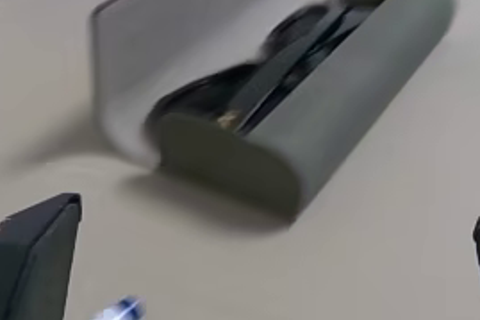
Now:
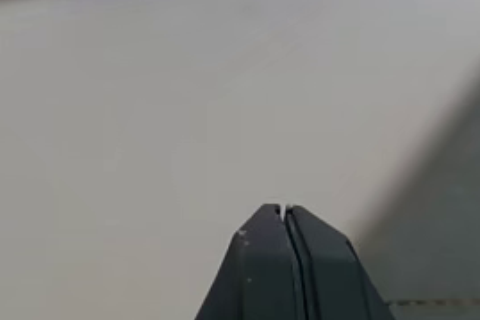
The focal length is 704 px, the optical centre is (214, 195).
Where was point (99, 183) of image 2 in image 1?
[30, 78]
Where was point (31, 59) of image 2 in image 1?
out of view
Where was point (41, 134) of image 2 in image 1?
out of view
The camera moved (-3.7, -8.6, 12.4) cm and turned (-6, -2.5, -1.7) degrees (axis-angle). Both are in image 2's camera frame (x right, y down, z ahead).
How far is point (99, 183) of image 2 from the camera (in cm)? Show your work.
Match in image 1: (30, 78)
Lens distortion: small
Without the rotation = (30, 78) rotated by (6, 2.5, 1.7) degrees = (63, -3)
Shift in y = -3 - 183 = -186 px
Pixels from centre = -3 - 195 = -198 px
Depth = (focal length · move down - pixels from centre · move ahead) / shift = (704 · (-8.6) - (-198) · 12.4) / (-186) = (-6054.4 - (-2455.2)) / (-186) = -3599.2 / (-186) = 19.4 cm
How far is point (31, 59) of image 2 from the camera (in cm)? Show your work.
Match in image 1: out of view, so can't triangulate
Estimated depth ≈ 23.4 cm
